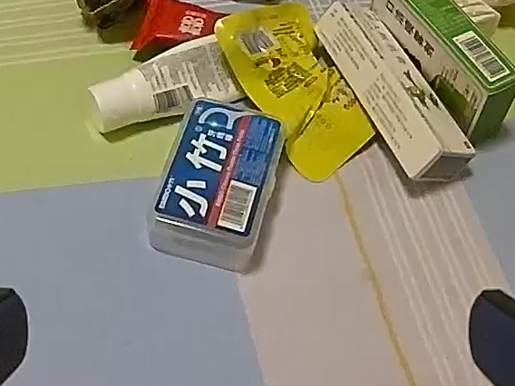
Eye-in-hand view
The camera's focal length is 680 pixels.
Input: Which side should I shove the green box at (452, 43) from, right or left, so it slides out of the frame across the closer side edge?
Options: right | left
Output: left
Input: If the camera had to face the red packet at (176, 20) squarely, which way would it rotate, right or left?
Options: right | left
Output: left
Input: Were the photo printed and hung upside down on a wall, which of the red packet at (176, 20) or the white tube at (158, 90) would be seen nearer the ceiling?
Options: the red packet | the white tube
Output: the white tube
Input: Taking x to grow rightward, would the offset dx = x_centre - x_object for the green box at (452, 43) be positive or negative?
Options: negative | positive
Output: negative
